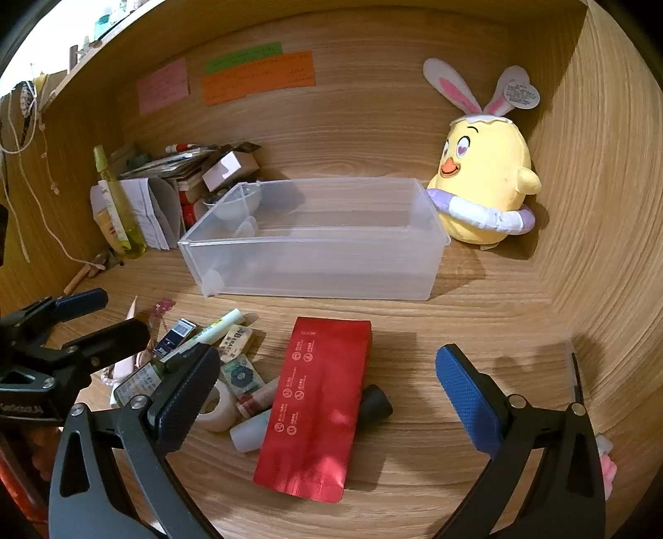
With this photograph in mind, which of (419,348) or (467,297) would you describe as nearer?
(419,348)

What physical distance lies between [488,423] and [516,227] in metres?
0.240

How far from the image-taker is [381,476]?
0.126 metres

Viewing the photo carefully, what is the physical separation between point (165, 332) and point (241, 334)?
10.2 cm

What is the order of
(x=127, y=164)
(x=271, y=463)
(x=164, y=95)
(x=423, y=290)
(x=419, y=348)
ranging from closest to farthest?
(x=271, y=463) → (x=419, y=348) → (x=423, y=290) → (x=164, y=95) → (x=127, y=164)

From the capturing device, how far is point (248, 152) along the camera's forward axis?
1.302 ft

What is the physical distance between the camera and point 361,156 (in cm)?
38.6

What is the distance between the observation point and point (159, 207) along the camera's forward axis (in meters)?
0.326

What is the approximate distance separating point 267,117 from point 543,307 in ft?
1.583

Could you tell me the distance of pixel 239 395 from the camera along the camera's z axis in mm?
169

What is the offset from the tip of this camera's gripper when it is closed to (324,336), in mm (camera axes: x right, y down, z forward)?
(-3, 6, 44)

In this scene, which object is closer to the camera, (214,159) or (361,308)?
(361,308)

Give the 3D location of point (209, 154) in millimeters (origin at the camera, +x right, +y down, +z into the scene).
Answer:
(-195, -198, 356)

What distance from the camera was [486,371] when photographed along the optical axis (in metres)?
0.175

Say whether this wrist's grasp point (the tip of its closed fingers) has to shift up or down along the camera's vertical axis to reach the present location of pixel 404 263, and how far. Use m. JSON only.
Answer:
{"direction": "up", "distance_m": 0.046}

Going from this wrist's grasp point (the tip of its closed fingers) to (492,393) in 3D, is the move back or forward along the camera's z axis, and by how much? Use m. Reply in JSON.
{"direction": "back", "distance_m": 0.062}

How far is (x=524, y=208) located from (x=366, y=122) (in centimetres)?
26.3

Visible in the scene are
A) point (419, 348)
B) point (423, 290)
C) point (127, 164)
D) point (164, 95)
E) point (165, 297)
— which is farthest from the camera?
point (127, 164)

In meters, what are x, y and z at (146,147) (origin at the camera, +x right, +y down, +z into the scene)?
(-0.398, -0.279, 0.406)

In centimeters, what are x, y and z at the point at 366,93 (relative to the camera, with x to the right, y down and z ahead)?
(6.0, -27.6, 31.7)

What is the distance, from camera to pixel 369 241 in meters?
0.205

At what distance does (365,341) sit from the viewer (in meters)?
0.166

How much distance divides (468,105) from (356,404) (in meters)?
0.382

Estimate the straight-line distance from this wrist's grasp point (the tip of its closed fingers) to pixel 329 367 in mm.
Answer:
37

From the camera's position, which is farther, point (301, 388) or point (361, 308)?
point (361, 308)

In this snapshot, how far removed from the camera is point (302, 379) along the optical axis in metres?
0.155

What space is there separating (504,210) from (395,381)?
218 mm
